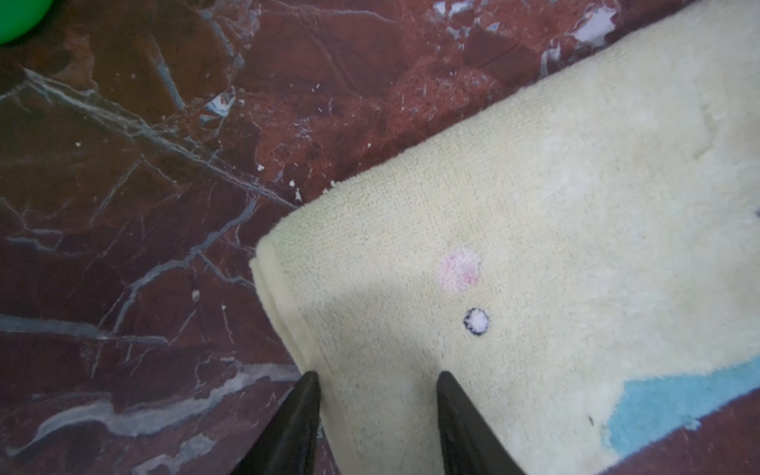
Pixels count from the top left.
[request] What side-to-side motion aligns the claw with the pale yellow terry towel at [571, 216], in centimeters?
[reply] 7.1 cm to the right
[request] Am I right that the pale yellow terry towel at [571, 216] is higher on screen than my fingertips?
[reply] yes
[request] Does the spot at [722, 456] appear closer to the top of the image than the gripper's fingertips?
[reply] no
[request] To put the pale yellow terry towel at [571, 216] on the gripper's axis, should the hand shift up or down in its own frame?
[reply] up
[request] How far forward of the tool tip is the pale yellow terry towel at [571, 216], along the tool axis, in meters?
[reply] ~0.027 m
